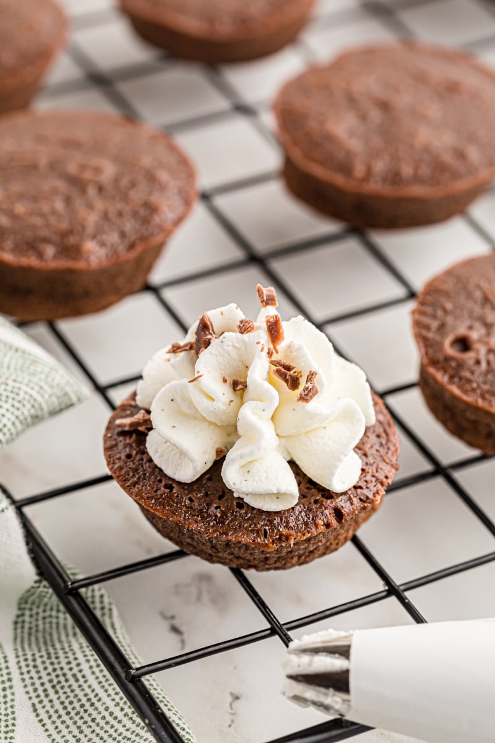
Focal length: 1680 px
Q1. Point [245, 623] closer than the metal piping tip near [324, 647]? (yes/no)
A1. no

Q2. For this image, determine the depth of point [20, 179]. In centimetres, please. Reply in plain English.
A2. From the lens, point [20, 179] is about 53.6 centimetres away.

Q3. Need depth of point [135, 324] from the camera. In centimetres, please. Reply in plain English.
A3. Seen from the camera, point [135, 324] lies at a depth of 55.3 centimetres.

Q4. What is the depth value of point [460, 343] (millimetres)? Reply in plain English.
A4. Point [460, 343] lies at roughly 485 millimetres from the camera.

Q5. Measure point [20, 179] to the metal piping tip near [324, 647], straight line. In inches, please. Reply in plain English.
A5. Taking depth into account, point [20, 179] and the metal piping tip near [324, 647] are 8.1 inches apart.

